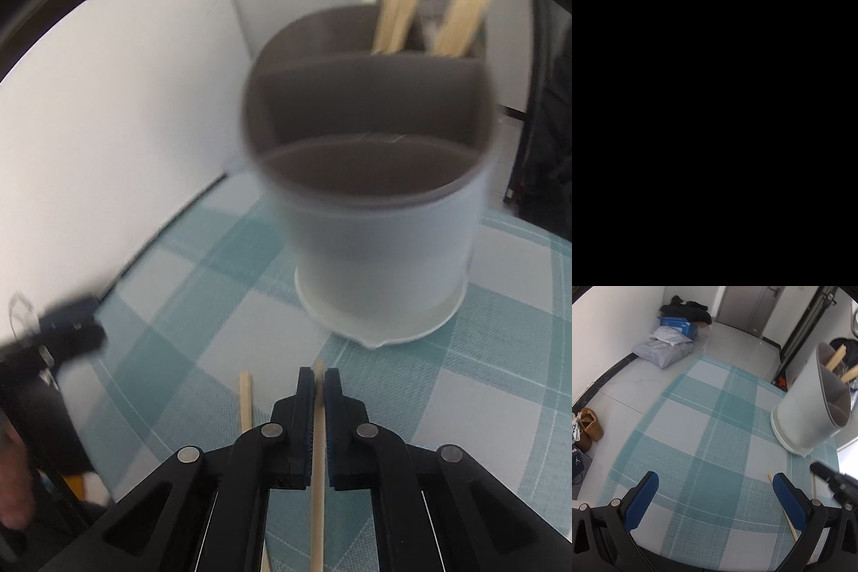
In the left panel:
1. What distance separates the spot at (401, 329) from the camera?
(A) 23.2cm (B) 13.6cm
B
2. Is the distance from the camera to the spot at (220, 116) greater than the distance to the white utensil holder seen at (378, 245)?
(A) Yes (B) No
A
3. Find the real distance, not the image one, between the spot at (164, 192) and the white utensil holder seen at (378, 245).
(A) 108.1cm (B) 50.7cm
A
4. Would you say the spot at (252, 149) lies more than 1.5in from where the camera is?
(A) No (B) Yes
B
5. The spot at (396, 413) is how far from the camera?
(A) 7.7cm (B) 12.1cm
B
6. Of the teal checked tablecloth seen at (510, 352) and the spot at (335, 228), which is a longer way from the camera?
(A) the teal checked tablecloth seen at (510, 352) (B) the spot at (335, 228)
A
